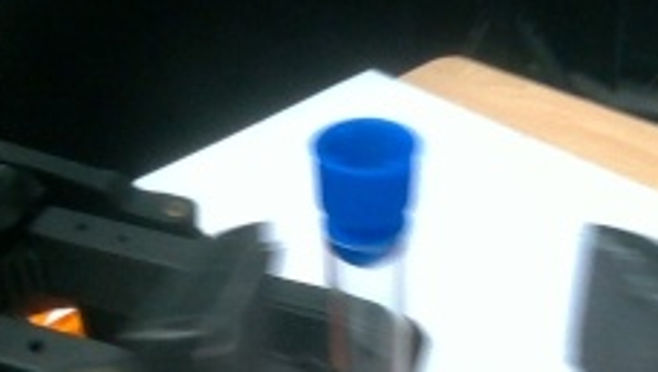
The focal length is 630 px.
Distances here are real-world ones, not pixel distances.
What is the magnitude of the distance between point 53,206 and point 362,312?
0.295 ft

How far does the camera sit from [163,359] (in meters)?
0.07

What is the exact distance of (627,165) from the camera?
44.8 centimetres

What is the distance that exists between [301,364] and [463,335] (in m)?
0.23

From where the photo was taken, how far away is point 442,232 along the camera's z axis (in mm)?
398

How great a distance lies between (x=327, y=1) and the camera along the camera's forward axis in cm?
131.2

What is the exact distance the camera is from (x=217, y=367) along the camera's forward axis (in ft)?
0.23

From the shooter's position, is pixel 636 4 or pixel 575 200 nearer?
pixel 575 200

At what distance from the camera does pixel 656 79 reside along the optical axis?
4.791 ft

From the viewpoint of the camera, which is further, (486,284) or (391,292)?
(486,284)

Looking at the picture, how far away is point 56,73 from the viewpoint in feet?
3.03

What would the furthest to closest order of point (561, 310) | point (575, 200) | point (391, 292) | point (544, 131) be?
point (544, 131)
point (575, 200)
point (561, 310)
point (391, 292)

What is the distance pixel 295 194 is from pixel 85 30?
61.4cm

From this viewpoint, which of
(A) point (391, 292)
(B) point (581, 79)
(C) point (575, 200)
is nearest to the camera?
(A) point (391, 292)

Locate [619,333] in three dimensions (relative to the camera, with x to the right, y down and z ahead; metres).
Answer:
(0.038, 0.019, 0.080)

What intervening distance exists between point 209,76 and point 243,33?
107 millimetres

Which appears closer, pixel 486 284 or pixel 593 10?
pixel 486 284

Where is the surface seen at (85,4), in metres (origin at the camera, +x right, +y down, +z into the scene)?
(-0.344, -0.256, 0.930)

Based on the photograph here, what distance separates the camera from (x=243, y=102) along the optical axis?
3.918ft

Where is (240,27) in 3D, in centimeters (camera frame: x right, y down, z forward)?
(-15.5, -28.1, 115.5)

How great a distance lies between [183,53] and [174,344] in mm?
1056

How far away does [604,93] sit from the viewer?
1536 mm

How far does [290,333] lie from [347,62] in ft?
4.29
